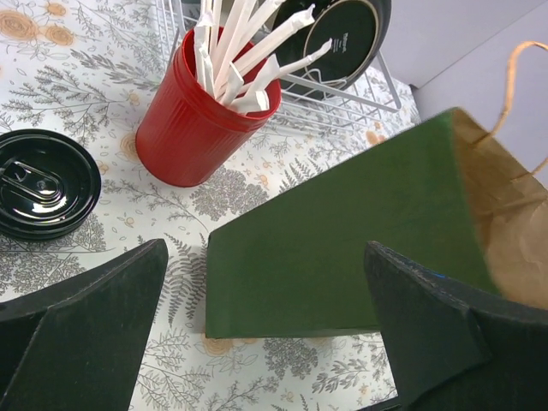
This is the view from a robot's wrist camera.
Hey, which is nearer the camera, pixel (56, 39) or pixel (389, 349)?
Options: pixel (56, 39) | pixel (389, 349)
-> pixel (389, 349)
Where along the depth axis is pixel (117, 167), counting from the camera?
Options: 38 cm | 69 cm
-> 38 cm
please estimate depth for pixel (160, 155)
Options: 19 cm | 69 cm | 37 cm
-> 37 cm
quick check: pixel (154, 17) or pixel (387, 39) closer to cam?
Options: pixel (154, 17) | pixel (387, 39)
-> pixel (154, 17)
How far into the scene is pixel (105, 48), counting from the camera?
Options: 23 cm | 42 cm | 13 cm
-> 42 cm
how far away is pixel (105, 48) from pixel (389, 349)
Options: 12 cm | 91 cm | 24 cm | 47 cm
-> 47 cm
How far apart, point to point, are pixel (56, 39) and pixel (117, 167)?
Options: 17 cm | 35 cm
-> 17 cm
